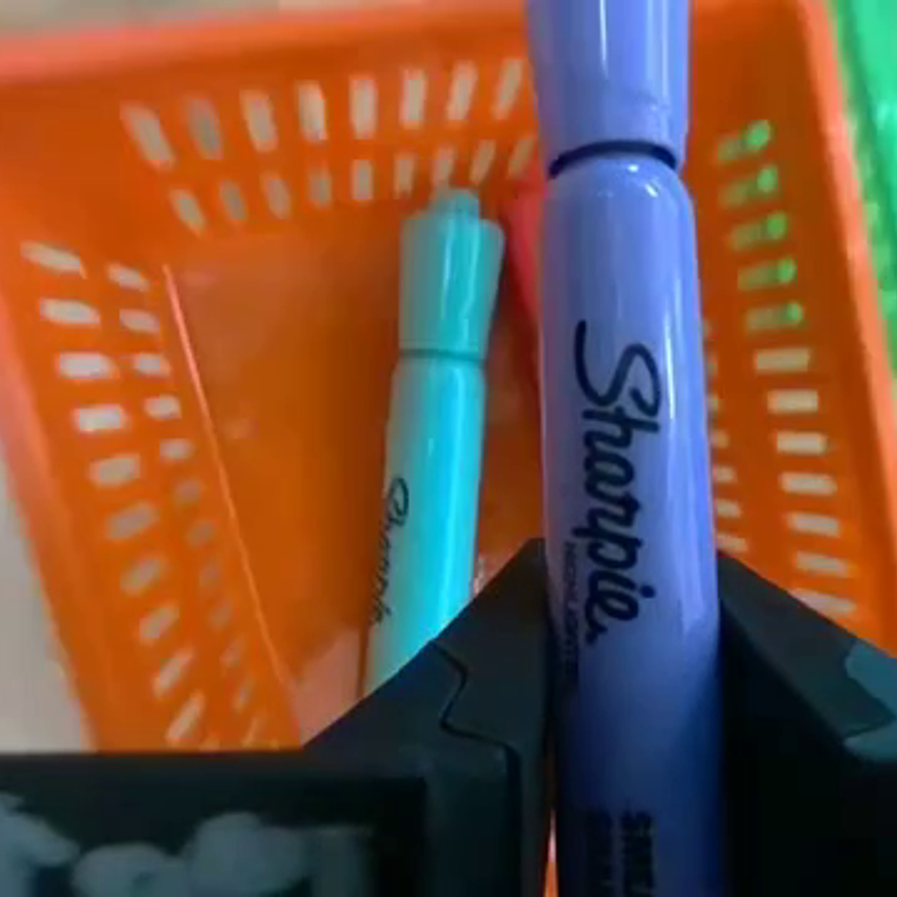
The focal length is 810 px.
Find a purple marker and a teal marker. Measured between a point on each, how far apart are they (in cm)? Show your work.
Purple marker: at (609, 374), depth ~ 7.7 cm
Teal marker: at (424, 427), depth ~ 13.4 cm
Difference in the image plane ~ 2.7 cm
Depth difference = 13.4 - 7.7 = 5.7 cm
Total distance = sqrt(difference in the image plane**2 + depth difference**2) = sqrt(2.7**2 + 5.7**2) = 6.3 cm
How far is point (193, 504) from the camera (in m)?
0.129
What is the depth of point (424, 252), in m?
0.133
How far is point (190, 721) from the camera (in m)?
0.112
